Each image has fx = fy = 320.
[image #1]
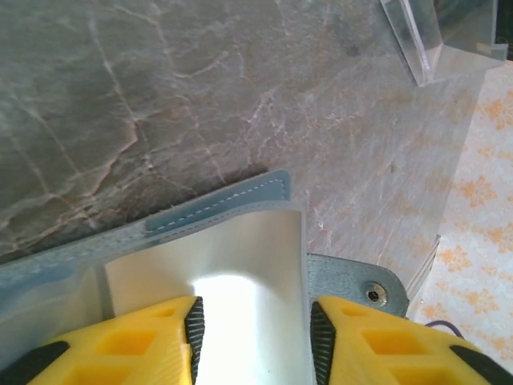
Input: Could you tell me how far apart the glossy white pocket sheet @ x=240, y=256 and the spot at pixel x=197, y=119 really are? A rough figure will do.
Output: 5 cm
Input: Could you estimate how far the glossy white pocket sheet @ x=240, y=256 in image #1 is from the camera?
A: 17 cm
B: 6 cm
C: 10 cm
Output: C
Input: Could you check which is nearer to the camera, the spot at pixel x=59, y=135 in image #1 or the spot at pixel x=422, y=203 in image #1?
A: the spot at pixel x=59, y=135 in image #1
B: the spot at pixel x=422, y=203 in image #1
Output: A
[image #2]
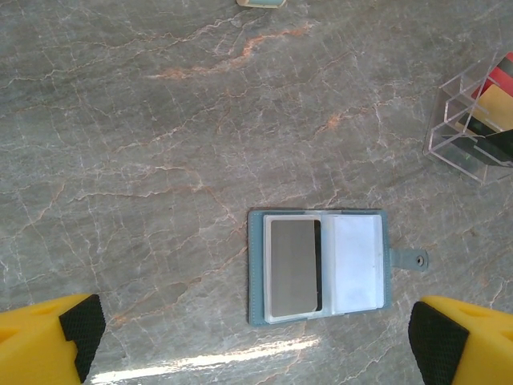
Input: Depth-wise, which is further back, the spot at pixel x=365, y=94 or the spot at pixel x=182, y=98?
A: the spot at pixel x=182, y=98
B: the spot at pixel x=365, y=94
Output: B
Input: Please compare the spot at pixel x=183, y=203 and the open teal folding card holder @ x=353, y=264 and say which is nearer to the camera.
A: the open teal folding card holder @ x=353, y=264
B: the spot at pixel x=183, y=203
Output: B
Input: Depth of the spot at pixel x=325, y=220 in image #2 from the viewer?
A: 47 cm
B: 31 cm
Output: B
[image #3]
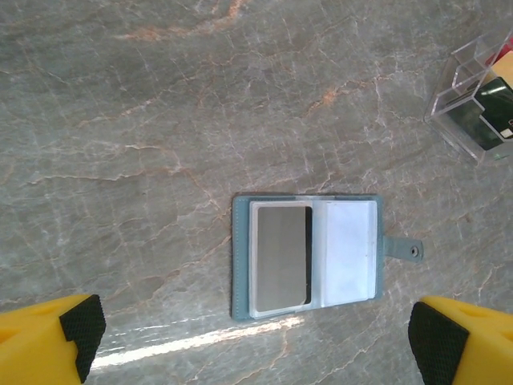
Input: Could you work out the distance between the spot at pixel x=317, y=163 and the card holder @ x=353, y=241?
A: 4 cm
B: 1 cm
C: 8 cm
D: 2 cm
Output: C
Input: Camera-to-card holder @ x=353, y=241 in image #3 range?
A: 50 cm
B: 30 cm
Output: B
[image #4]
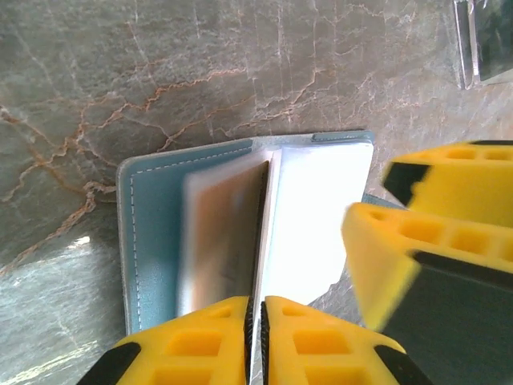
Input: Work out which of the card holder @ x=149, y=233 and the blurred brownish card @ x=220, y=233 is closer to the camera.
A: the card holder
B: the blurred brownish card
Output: A
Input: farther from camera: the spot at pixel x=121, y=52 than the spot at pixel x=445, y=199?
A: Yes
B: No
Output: B
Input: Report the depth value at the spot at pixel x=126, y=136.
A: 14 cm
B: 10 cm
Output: B
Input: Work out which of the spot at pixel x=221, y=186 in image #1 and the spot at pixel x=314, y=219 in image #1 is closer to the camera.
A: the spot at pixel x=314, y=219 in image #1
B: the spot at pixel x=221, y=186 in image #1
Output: B
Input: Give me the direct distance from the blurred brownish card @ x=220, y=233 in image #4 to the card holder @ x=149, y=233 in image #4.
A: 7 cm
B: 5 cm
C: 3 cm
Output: C
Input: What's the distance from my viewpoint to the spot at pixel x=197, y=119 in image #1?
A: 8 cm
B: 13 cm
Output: A
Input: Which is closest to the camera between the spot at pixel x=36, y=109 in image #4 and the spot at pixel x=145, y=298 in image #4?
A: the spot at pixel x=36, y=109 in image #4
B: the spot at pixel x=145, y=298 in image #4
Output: A
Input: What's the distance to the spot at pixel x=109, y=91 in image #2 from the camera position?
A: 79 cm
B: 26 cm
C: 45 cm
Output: B
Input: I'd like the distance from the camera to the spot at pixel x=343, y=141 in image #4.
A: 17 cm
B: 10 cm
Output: A
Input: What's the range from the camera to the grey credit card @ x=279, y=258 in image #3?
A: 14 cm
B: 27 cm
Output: B
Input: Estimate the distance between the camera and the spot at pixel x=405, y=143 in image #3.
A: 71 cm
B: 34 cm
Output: B
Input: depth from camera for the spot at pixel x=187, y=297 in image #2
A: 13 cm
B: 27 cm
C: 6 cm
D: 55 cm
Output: B
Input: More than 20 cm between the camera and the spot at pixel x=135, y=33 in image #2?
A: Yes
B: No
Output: A
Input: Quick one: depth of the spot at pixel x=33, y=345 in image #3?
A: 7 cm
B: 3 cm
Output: A
